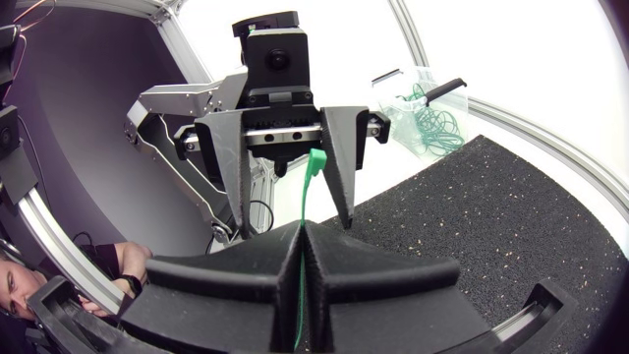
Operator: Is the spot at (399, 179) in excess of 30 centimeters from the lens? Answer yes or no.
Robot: Yes
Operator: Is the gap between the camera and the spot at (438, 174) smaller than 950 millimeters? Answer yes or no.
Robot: Yes
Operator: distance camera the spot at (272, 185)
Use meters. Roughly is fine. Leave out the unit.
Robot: 0.76
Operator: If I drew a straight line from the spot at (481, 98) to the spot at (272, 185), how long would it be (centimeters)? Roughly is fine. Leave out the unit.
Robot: 74
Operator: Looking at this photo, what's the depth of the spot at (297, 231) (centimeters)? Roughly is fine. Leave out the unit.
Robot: 9
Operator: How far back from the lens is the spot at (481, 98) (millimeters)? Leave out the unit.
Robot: 497
